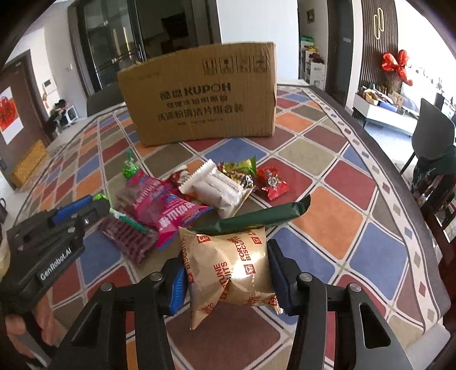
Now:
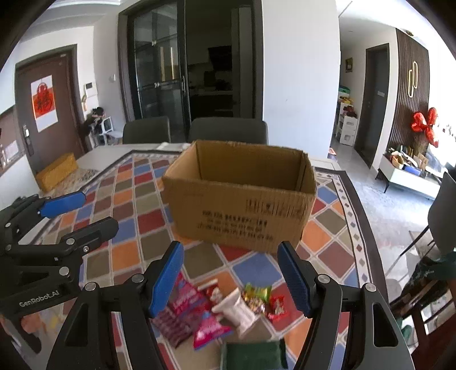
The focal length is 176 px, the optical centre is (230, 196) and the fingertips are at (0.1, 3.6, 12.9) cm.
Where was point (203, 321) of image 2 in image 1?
[167, 204]
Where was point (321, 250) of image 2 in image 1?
[305, 131]
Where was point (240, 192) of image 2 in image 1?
[194, 53]
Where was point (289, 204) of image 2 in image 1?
[248, 55]
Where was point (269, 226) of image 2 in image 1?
[233, 89]
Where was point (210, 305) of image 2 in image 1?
[178, 190]
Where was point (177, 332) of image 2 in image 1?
[139, 240]
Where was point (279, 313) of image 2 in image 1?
[275, 184]
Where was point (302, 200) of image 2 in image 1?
[260, 48]
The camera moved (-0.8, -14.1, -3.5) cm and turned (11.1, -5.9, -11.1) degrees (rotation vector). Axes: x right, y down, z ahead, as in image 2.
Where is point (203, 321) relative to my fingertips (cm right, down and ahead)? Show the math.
Same point in image 1: (167, 204)
Lens distortion: too large to triangulate
Estimated depth ≈ 19.0 cm
Right of the camera ≈ -3.6 cm
Down from the camera ≈ 16.9 cm
Offset = (right, down, depth) - fingertips = (-3.6, 16.9, 19.0) - (0.1, 3.6, 12.9) = (-3.7, 13.3, 6.1) cm
Between the fingers? no
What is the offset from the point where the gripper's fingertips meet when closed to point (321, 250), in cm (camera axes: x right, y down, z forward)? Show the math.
Same point in image 1: (305, 131)
Lens distortion: too large to triangulate
Estimated depth ≈ 30.8 cm
Right of the camera ≈ 18.2 cm
Down from the camera ≈ 10.9 cm
Offset = (right, down, depth) - fingertips = (18.2, 10.9, 30.8) - (0.1, 3.6, 12.9) = (18.1, 7.3, 17.9) cm
Between the fingers? no
